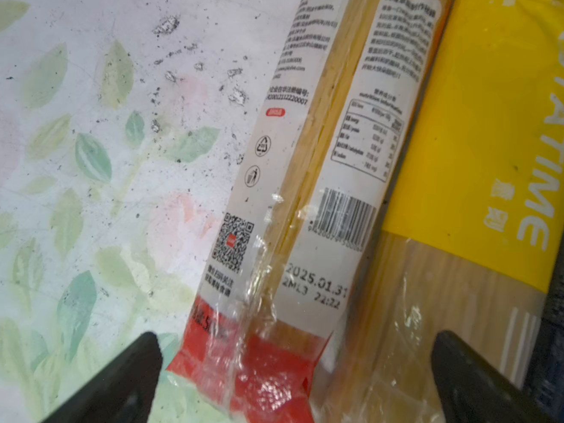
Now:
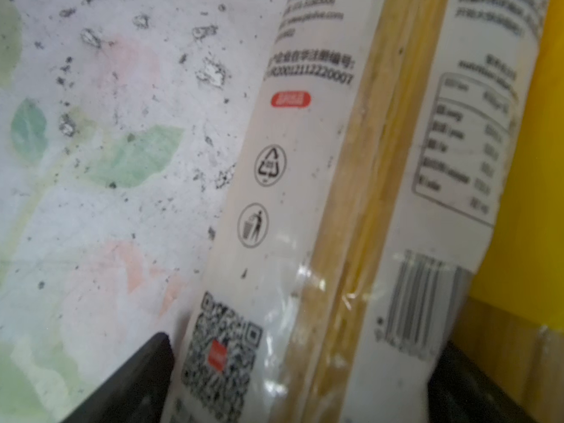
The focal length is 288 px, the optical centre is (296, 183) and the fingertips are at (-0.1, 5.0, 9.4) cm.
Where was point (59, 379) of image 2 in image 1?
[144, 269]
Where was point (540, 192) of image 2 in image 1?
[419, 165]
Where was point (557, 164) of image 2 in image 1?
[428, 149]
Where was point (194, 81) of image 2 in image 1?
[227, 101]
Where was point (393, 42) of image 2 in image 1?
[331, 82]
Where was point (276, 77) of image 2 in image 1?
[270, 100]
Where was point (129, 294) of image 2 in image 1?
[185, 223]
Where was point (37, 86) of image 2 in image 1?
[140, 103]
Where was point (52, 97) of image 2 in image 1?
[148, 110]
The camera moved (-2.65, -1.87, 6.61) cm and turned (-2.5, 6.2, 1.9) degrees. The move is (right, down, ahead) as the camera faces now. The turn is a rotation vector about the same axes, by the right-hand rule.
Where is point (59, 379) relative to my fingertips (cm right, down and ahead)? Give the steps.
Same point in image 1: (144, 269)
Lens distortion: small
Corrected for the turn = (144, 269) rotated by (2.5, -6.2, -1.9) degrees = (107, 266)
Disparity in y = 266 − 379 = -113 px
Pixels from centre = 266 − 183 = 83 px
Depth = (focal length × move down − pixels from centre × move ahead) / disparity = (288 × (-1.87) − 83 × 6.61) / (-113) = (-538.56 − 548.63) / (-113) = -1087.19 / (-113) = 9.6 cm
Right of the camera ≈ -8.0 cm
Down from the camera ≈ 6.1 cm
From the fingertips = (right, down, depth) − fingertips = (-8.0, 6.1, 9.6) − (-0.1, 5.0, 9.4) = (-7.9, 1.1, 0.2) cm
Between the fingers? no
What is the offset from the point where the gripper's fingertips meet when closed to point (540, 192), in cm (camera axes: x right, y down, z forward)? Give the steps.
Same point in image 1: (419, 165)
Lens distortion: small
Corrected for the turn = (419, 165) rotated by (2.5, -6.2, -1.9) degrees = (383, 150)
Disparity in x = 383 − 540 = -157 px
Pixels from centre = 383 − 296 = 87 px
Depth = (focal length × move right − pixels from centre × move ahead) / disparity = (288 × (-2.65) − 87 × 6.61) / (-157) = (-763.2 − 575.07) / (-157) = -1338.27 / (-157) = 8.5 cm
Right of the camera = (x − centre x) × depth / focal length = (540 − 296) × 8.5 / 288 = 7.2 cm
Down from the camera = (y − centre y) × depth / focal length = (192 − 183) × 8.5 / 288 = 0.3 cm
From the fingertips = (right, down, depth) − fingertips = (7.2, 0.3, 8.5) − (-0.1, 5.0, 9.4) = (7.3, -4.7, -0.9) cm
Between the fingers? no
